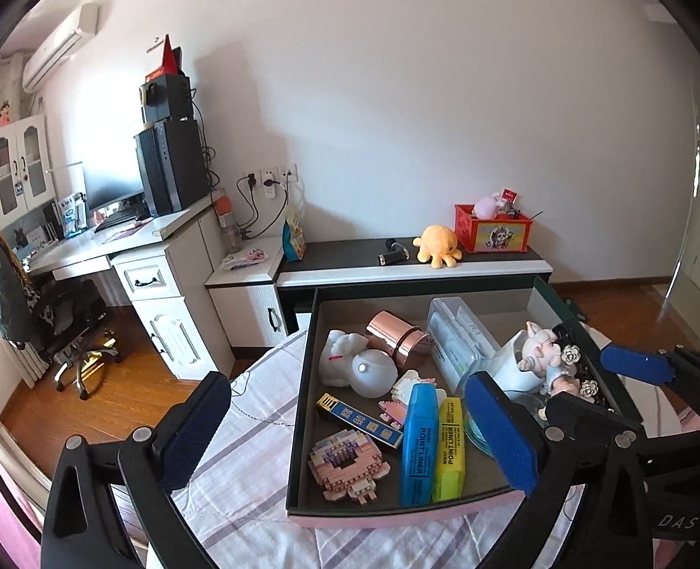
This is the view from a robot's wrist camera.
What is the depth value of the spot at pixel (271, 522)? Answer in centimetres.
roughly 14.5 cm
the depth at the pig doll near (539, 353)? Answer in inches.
roughly 7.3 in
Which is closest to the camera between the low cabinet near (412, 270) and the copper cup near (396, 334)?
the copper cup
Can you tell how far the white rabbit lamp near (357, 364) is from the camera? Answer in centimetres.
roughly 22.8 cm
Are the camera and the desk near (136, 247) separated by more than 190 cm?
nope
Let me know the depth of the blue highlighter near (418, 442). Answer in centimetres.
roughly 17.3 cm
